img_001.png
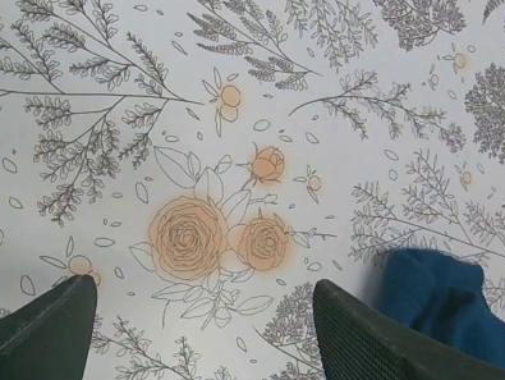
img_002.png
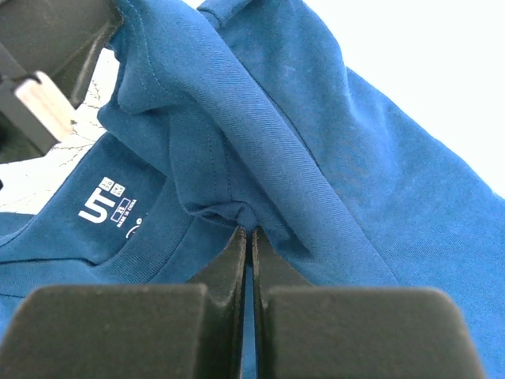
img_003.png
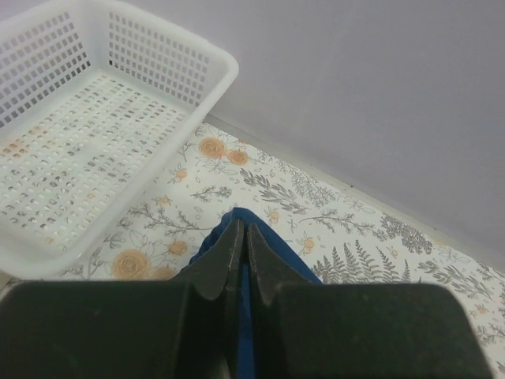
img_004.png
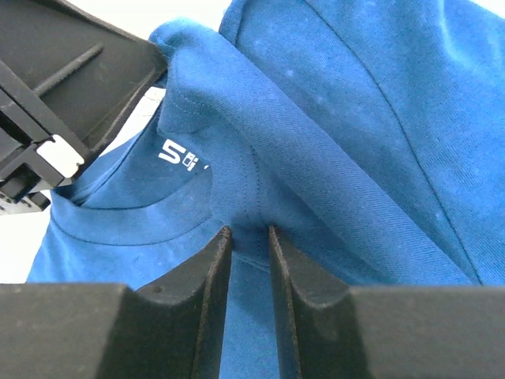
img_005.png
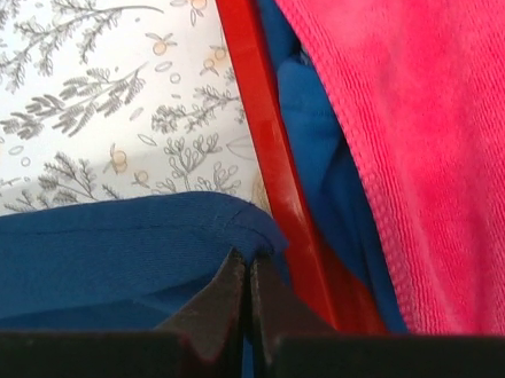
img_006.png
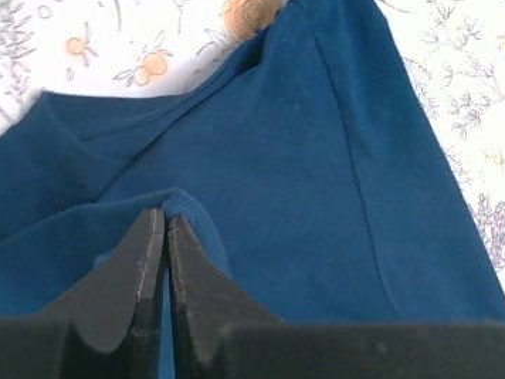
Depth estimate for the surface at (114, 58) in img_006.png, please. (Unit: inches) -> 10.9 inches
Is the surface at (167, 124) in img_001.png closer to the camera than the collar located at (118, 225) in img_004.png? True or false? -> False
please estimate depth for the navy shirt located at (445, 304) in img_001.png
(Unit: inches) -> 11.7 inches
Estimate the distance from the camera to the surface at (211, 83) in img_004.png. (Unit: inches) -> 4.9 inches
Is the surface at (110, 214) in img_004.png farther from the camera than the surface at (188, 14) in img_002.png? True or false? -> True
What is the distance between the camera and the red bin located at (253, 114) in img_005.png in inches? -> 7.3 inches
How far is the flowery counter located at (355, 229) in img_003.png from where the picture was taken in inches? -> 16.9 inches
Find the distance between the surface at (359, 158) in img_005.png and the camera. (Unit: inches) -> 6.1 inches
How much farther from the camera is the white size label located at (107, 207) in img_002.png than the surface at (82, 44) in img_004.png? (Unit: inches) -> 1.9 inches
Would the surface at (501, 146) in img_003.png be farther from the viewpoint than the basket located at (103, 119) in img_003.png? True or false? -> False
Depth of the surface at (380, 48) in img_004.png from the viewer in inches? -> 4.7 inches
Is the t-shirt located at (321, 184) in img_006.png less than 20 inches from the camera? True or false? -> True
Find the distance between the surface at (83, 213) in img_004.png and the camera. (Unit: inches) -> 6.4 inches
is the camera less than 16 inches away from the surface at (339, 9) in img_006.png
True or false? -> True
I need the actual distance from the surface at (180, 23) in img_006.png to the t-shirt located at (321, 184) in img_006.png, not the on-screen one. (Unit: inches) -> 4.7 inches
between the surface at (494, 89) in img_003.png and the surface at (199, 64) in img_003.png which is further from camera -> The surface at (199, 64) in img_003.png
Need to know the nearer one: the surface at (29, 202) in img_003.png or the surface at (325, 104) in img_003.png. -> The surface at (29, 202) in img_003.png
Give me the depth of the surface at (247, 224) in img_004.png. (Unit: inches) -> 5.7 inches
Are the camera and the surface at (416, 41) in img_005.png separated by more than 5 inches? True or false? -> True
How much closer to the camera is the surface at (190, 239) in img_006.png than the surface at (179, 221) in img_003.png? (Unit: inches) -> 10.4 inches
